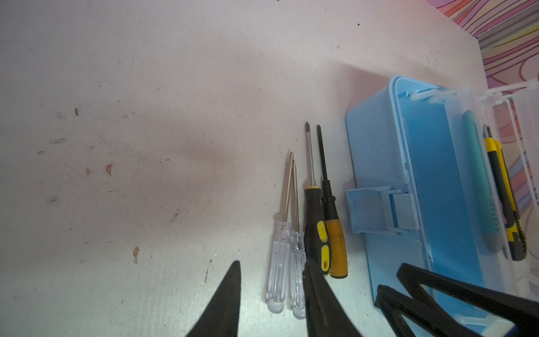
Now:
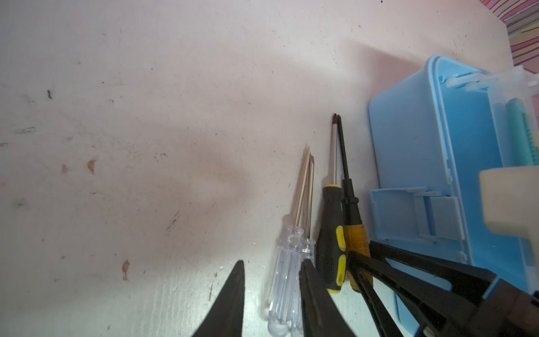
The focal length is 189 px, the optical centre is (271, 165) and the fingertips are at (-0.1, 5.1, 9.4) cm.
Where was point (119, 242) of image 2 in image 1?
[130, 232]
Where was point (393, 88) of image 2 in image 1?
[364, 102]
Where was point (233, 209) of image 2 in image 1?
[226, 205]
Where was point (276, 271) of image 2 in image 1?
[272, 261]
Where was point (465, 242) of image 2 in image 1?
[420, 231]
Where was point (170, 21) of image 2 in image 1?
[173, 49]
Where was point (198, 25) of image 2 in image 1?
[196, 52]
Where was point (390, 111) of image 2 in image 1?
[362, 122]
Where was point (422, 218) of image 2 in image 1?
[388, 213]
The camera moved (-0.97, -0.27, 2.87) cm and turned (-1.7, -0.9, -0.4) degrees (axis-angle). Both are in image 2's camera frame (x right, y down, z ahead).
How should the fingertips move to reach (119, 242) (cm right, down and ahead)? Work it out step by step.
In image 1: (130, 232)
Lens distortion: small
With the camera's turn undone = (130, 232) rotated by (1.7, 0.9, 0.4) degrees = (135, 224)
Shift in y = 224 - 242 = -18 px
Pixels from centre = 224 - 165 = 59 px
Depth = (focal length * move down - pixels from centre * move ahead) / shift = (189 * (-0.27) - 59 * 2.87) / (-18) = (-51.03 - 169.33) / (-18) = -220.36 / (-18) = 12.2 cm
Right of the camera ≈ -9.9 cm
Down from the camera ≈ 4.7 cm
From the fingertips = (right, down, depth) - fingertips = (-9.9, 4.7, 12.2) - (-0.1, 5.1, 9.4) = (-9.8, -0.4, 2.8) cm
Between the fingers? no
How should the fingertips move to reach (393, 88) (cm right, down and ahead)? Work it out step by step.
In image 1: (364, 102)
Lens distortion: small
With the camera's turn undone = (364, 102) rotated by (1.7, 0.9, 0.4) degrees = (369, 96)
Shift in x = 369 - 393 = -24 px
Pixels from centre = 369 - 271 = 98 px
Depth = (focal length * move right - pixels from centre * move ahead) / shift = (189 * (-0.97) - 98 * 2.87) / (-24) = (-183.33 - 281.26) / (-24) = -464.59 / (-24) = 19.4 cm
Right of the camera ≈ 12.7 cm
Down from the camera ≈ -7.4 cm
From the fingertips = (right, down, depth) - fingertips = (12.7, -7.4, 19.4) - (-0.1, 5.1, 9.4) = (12.8, -12.5, 10.0) cm
Between the fingers? no
